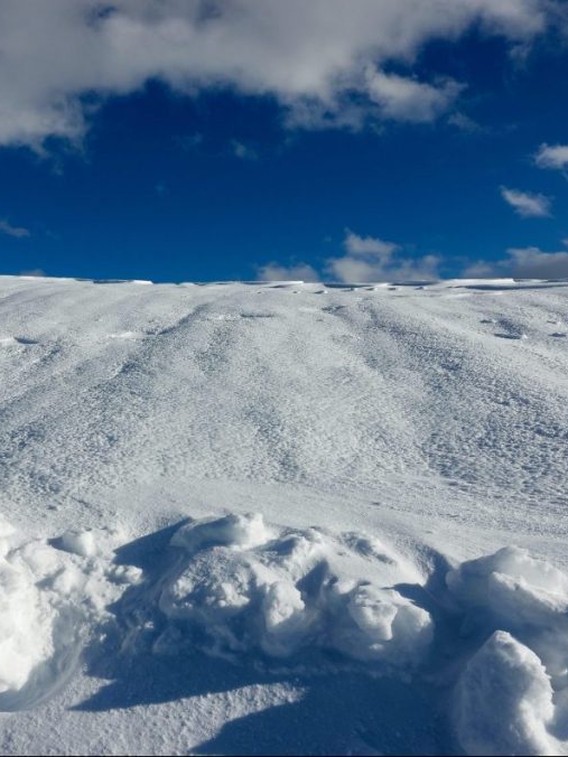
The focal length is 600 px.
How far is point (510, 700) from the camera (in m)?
1.390
